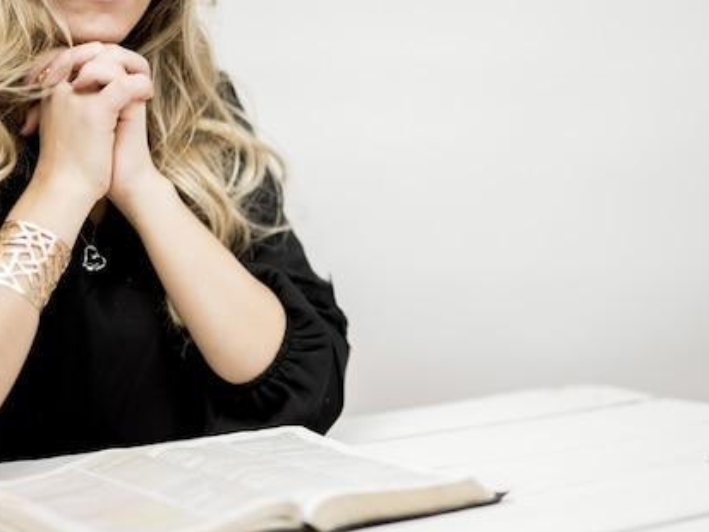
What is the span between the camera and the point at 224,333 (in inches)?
59.3

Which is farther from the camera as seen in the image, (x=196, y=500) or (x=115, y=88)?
(x=115, y=88)

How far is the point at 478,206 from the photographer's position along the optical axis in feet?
8.13

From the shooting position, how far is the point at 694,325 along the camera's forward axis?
2.69 m

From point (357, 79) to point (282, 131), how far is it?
0.18 meters

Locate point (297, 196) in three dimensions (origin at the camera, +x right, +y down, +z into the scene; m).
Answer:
(-0.10, -0.13, 2.31)

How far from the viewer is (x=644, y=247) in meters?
2.62

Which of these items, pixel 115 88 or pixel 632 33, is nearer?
pixel 115 88

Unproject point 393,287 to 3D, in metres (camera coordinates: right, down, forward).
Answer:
(0.08, 0.04, 2.43)

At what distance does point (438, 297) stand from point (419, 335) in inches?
3.3

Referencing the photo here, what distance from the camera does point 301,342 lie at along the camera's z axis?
5.17ft

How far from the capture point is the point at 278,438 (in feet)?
4.32

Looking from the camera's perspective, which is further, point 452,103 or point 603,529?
point 452,103

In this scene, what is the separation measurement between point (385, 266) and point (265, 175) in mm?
647

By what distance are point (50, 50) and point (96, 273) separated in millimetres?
283

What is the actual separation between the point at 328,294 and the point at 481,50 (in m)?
0.88

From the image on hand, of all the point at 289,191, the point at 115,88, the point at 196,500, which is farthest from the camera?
the point at 289,191

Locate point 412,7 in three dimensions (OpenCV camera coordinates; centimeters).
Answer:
(11, -48, 236)

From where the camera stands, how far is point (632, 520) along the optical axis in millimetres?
1106

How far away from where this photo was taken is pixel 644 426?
1.56 m

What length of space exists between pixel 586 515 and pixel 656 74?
63.5 inches

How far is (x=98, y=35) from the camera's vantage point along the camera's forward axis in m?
1.59

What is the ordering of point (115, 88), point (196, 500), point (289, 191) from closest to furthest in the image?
point (196, 500)
point (115, 88)
point (289, 191)
